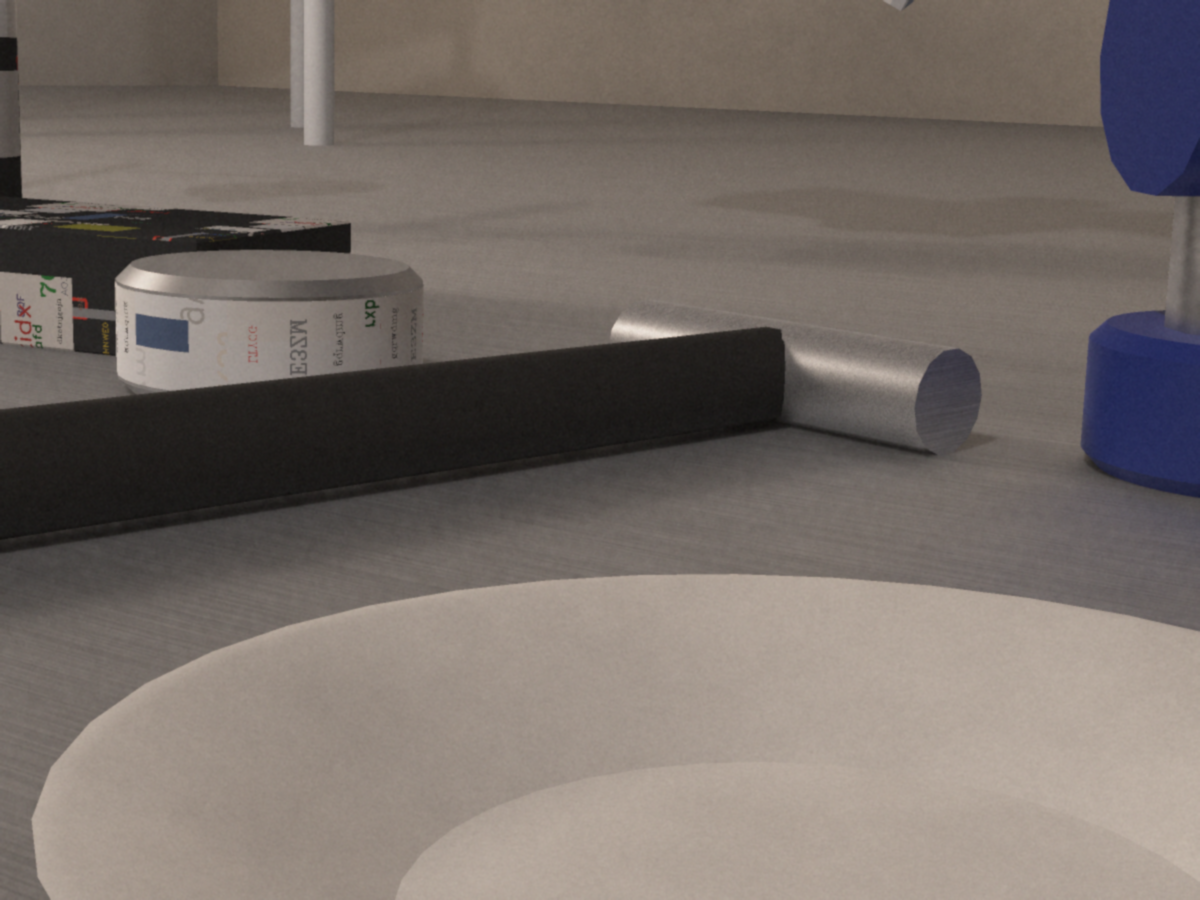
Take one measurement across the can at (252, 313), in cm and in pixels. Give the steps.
Physical size ≈ 8.3 cm
Edges: (116, 328), (422, 295)
Size in the image = sqrt((422 - 116)^2 + (328 - 295)^2) = 308 px
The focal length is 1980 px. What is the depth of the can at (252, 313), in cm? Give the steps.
Depth = focal length * physical size / size in the image = 1980 * 8.3 / 308 = 53.4 cm
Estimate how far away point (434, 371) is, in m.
0.45
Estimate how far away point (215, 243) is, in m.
0.60
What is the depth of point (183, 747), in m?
0.23
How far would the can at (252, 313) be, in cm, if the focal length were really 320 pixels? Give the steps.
Depth = focal length * physical size / size in the image = 320 * 8.3 / 308 = 8.6 cm
